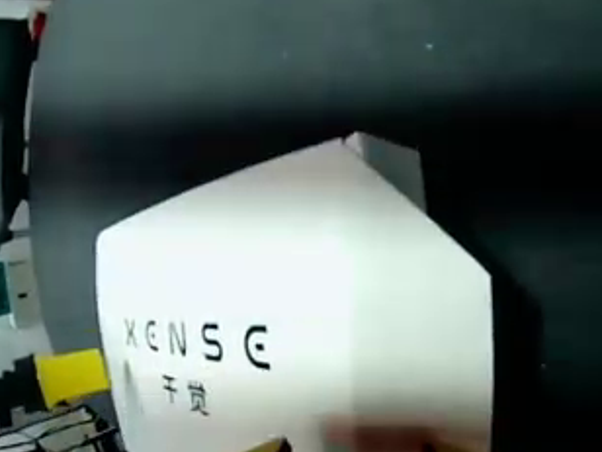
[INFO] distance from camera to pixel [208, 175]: 0.226 m
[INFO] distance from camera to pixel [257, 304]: 0.122 m
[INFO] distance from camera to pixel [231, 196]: 0.146 m
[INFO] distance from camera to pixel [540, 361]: 0.111 m
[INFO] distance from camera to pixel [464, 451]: 0.086 m
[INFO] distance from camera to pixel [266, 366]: 0.118 m
